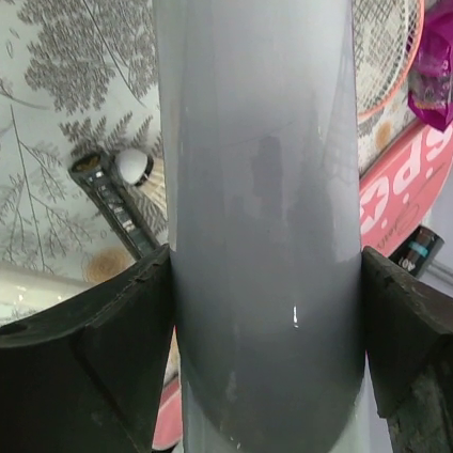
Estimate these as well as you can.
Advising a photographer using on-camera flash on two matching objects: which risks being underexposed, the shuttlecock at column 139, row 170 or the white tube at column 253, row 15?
the shuttlecock
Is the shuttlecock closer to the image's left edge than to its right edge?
yes
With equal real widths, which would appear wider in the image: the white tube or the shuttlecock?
the white tube
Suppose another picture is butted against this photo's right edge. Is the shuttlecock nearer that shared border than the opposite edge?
no
